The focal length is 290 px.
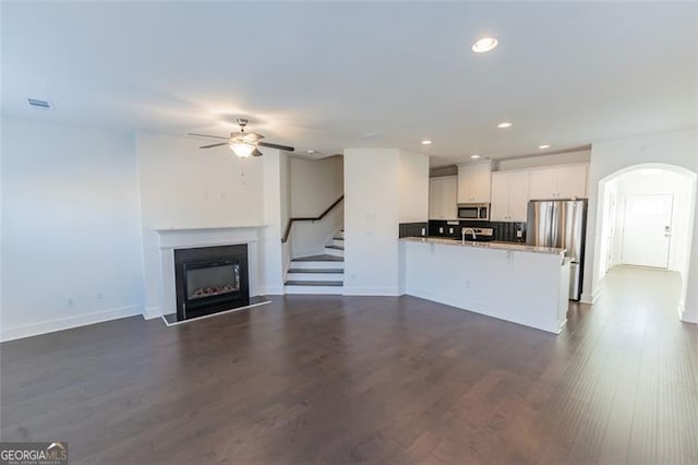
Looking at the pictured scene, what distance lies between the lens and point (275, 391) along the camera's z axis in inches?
103

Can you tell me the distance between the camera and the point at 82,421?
2238mm

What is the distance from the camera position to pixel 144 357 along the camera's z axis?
3.23 m

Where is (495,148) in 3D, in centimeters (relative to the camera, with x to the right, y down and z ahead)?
(270, -154, 538)

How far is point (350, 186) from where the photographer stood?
5512 millimetres

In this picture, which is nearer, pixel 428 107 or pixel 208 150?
pixel 428 107

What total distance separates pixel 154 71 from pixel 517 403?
4007 mm

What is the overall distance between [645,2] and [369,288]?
4793 mm

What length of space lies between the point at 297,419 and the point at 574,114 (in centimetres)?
428

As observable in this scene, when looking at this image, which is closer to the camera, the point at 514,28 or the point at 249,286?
the point at 514,28

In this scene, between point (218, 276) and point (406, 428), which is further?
point (218, 276)

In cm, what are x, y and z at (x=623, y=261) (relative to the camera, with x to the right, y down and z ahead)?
(803, 85, 855)

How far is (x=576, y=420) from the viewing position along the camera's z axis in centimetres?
221

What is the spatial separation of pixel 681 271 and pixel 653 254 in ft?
2.08

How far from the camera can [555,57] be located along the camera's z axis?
212cm

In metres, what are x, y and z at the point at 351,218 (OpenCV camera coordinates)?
(0.05, -0.26, 5.54)

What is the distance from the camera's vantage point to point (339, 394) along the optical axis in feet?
8.36

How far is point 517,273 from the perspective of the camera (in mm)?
4211

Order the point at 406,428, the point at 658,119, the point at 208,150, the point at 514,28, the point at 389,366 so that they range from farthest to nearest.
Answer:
the point at 208,150 > the point at 658,119 > the point at 389,366 > the point at 406,428 > the point at 514,28

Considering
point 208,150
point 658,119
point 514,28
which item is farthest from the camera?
point 208,150

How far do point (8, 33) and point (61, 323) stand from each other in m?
3.77

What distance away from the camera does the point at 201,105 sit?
3.07m

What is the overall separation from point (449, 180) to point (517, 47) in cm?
553
